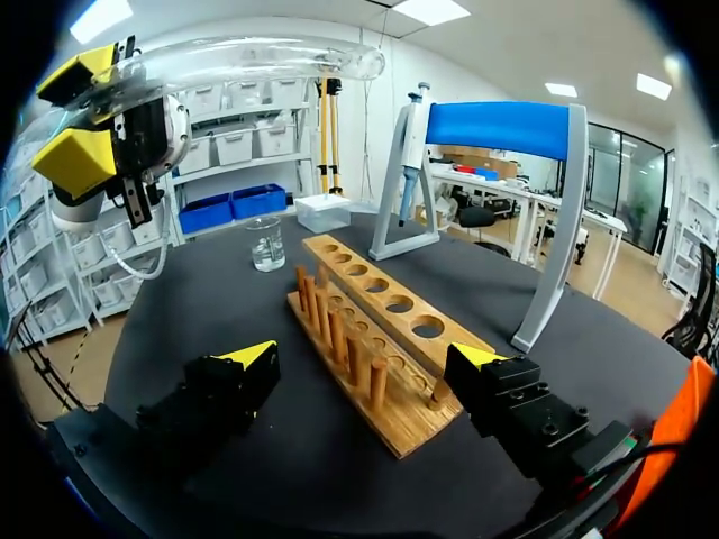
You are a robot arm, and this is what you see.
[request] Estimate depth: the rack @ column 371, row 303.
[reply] 6.7in
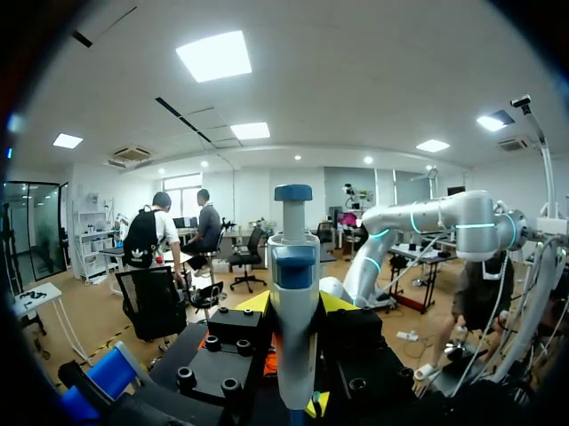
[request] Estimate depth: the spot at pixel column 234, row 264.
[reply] 107.1in
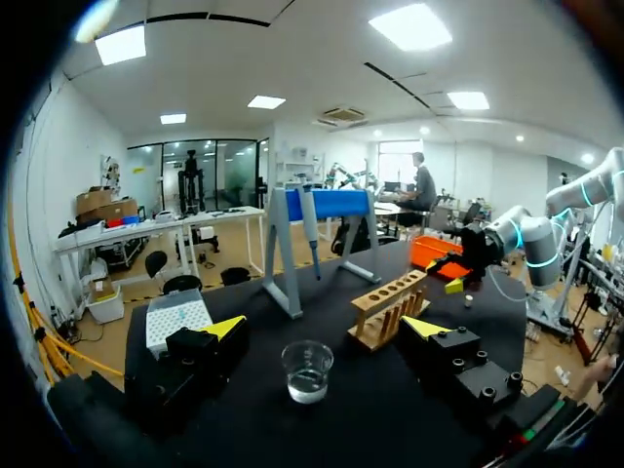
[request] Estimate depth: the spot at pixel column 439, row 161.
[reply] 173.8in
